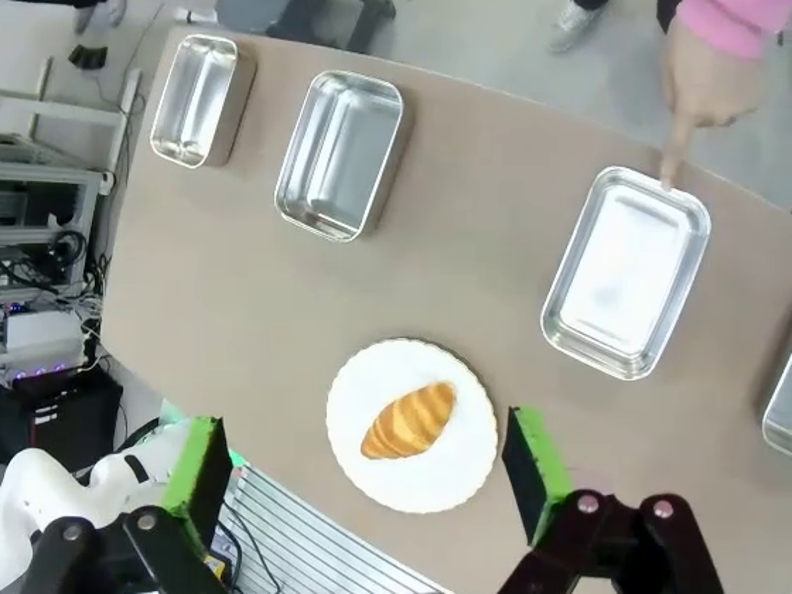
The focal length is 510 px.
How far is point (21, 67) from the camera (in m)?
2.70
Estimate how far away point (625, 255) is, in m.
0.47
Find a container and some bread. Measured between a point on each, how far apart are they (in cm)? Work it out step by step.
Container: at (344, 153), depth: about 61.6 cm
Bread: at (410, 423), depth: about 55.7 cm
Offset in the image plane: about 32.7 cm
Depth offset = 61.6 - 55.7 = 5.9 cm
Distance = sqrt(offset in the image plane^2 + depth offset^2) = sqrt(32.7^2 + 5.9^2) = 33.2 cm
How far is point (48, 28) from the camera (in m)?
2.54
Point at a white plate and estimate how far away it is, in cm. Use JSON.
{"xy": [434, 480], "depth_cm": 58.5}
